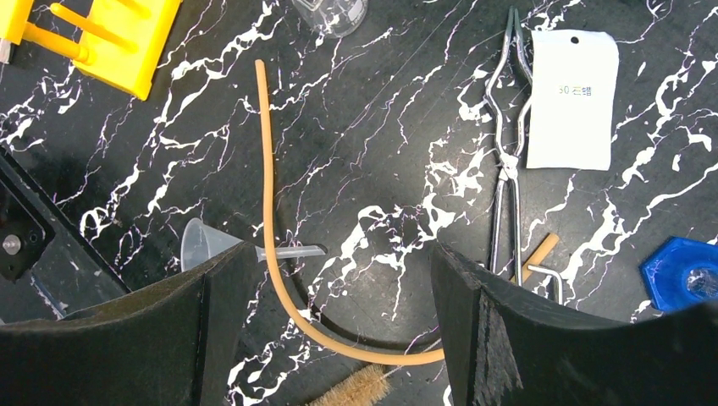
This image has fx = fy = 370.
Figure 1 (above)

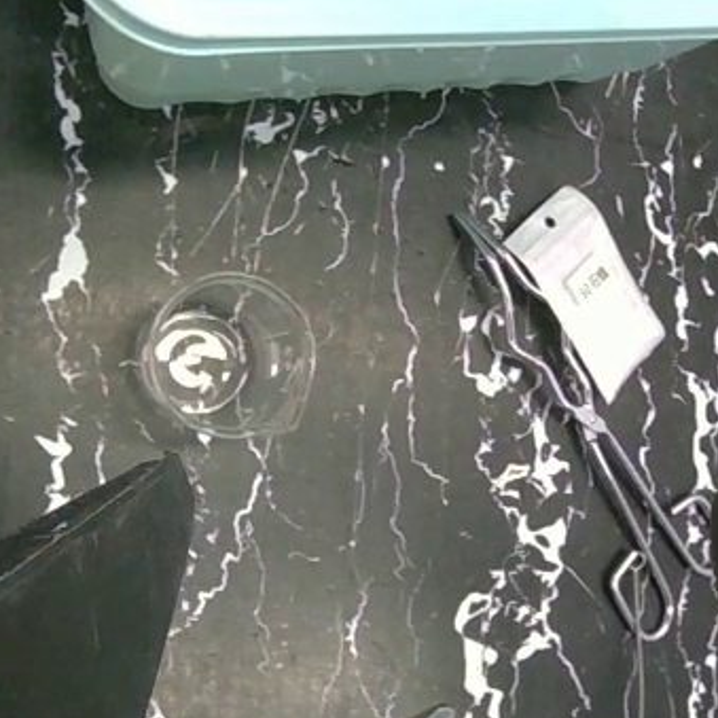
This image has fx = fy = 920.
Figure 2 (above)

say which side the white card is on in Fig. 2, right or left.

right

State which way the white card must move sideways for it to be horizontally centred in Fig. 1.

left

